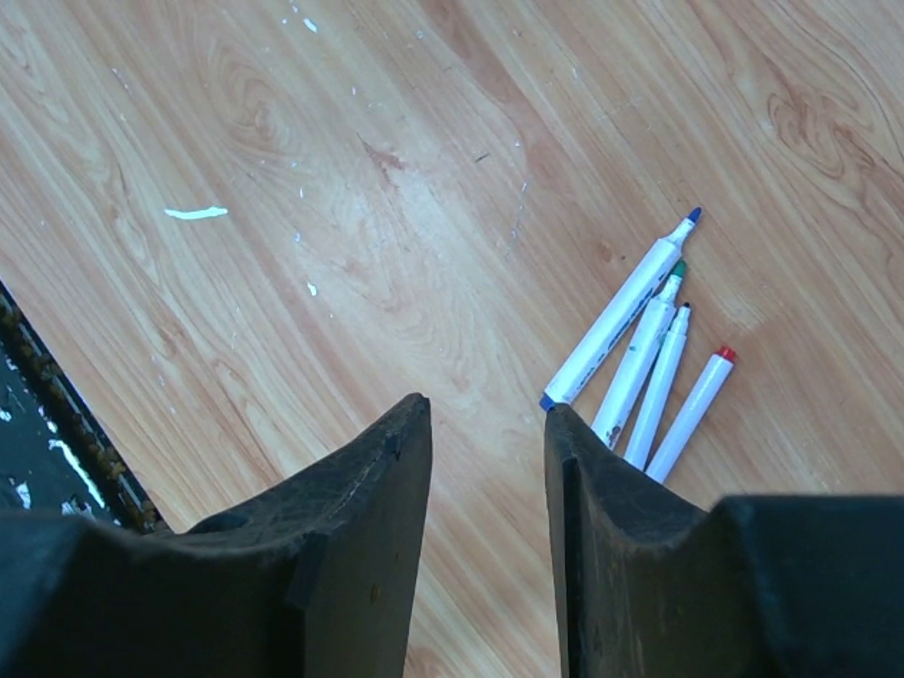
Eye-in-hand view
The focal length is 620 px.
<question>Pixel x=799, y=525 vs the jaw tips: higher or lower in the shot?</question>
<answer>Lower</answer>
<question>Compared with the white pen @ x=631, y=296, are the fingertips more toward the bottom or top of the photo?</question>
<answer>Bottom</answer>
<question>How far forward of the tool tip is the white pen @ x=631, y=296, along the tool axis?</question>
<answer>~10.6cm</answer>
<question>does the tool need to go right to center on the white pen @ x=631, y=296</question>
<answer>Yes</answer>
